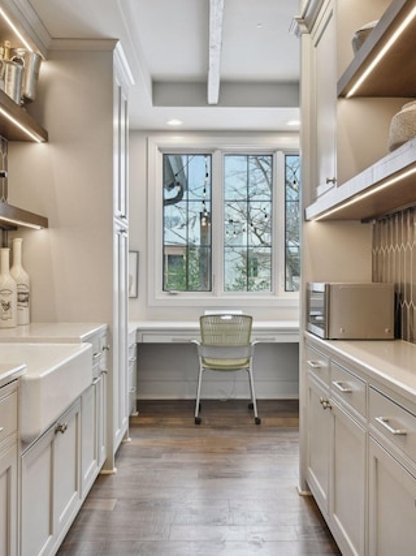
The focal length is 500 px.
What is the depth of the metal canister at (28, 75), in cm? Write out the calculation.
Edge pixels: (28, 50), (26, 103)
True span: about 28.7 cm
Span in the image = sqrt((28 - 26)^2 + (103 - 50)^2) = 53 px
Distance = focal length * true span / span in the image = 500 * 28.7 / 53 = 270.8 cm
